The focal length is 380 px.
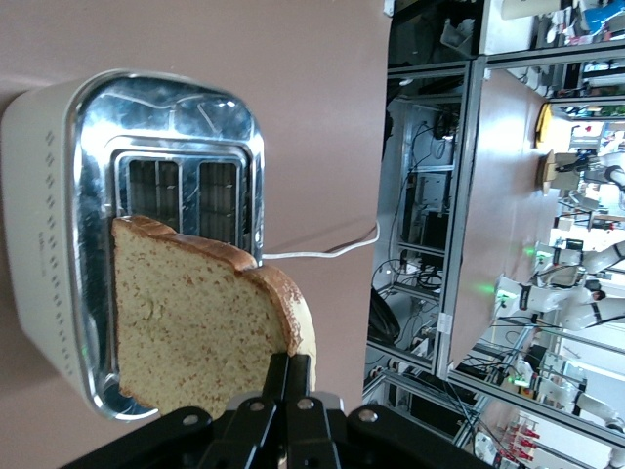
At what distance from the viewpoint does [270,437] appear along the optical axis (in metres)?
0.109

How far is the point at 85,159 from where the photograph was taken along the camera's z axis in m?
0.213

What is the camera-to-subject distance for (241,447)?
0.296ft

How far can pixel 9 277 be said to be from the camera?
33.5 cm

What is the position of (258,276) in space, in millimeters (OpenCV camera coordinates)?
(-24, 17, 163)

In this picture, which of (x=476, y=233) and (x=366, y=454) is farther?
(x=476, y=233)

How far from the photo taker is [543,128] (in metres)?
1.926

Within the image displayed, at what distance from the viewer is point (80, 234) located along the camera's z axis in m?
0.219

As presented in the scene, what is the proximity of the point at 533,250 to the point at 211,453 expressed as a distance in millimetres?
2676

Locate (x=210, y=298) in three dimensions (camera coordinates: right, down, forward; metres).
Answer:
(-0.050, 0.030, 0.180)

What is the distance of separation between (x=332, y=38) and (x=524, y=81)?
4.239 ft

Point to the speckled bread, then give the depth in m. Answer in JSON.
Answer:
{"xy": [189, 326], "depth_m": 0.192}

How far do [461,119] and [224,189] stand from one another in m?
1.144

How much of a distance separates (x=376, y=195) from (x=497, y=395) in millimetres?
1001

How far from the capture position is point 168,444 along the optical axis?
99 millimetres

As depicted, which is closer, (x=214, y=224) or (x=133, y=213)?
(x=133, y=213)

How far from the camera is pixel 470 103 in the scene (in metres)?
1.207

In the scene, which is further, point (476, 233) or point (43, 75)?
point (476, 233)
